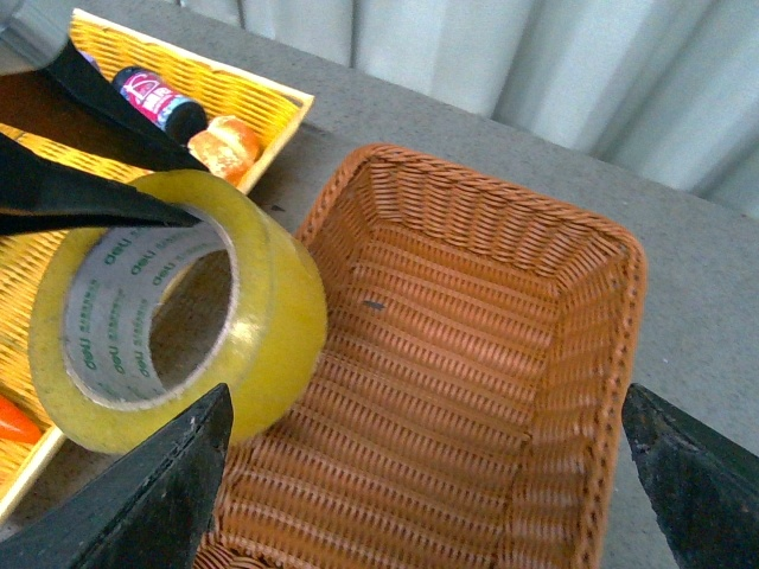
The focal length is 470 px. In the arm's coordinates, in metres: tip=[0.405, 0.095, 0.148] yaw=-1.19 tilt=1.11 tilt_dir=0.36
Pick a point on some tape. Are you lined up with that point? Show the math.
Tape: at (148, 317)
Spot straight below the gripper: (366, 531)
Gap right in the picture ≈ -0.114 m
Gap up in the picture ≈ 0.077 m
Picture right, in the arm's axes = (cos(yaw), sin(yaw)) = (cos(-1.19), sin(-1.19)) = (0.372, -0.928)
Picture up, in the arm's axes = (-sin(yaw), cos(yaw)) = (0.928, 0.372)
Move = gap right * picture right + gap up * picture up = -0.114 * (0.372, -0.928) + 0.077 * (0.928, 0.372) = (0.029, 0.134) m
Goal = tip + move = (0.405, 0.095) + (0.029, 0.134) = (0.434, 0.229) m
Length of the move = sqrt(0.029^2 + 0.134^2) = 0.137 m
Lined up (within 0.02 m)? 0.137 >= 0.02, so no
